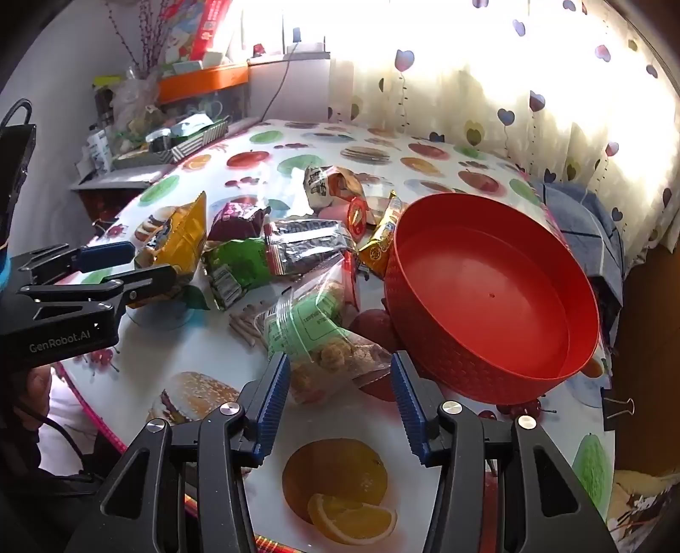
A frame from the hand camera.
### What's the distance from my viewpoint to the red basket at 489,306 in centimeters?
21.6 cm

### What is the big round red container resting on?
It is resting on the table with the fruit-patterned cover.

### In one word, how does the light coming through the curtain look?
Bright

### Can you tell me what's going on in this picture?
Black robotic grippers are working at a table with a fruit-patterned cover, where a pile of packaged snacks sits beside a round red container.

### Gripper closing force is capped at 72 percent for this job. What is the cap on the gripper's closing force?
The closing force is capped at 72 percent.

